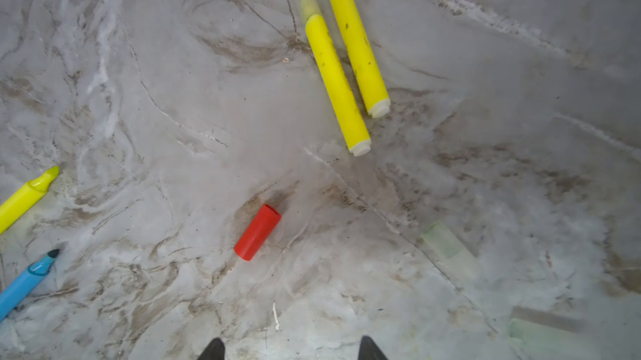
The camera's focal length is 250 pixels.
Were the blue pen at x=33, y=275 moved across to the gripper's other side, would it appear left of the gripper in the image?
a) yes b) no
=> b) no
Sliding the blue pen at x=33, y=275 straight sideways in the image until it meets the red cap at x=266, y=219, which direction would it travel: left or right?
a) left b) right
=> b) right
If the red cap at x=266, y=219 and the yellow pen at x=33, y=190 swapped places, which way would the red cap at x=266, y=219 have to move across the image, left or right?
a) left b) right
=> a) left
Treated as a south-up map, would the blue pen at x=33, y=275 lie to the south of the red cap at x=266, y=219?
a) no b) yes
=> a) no
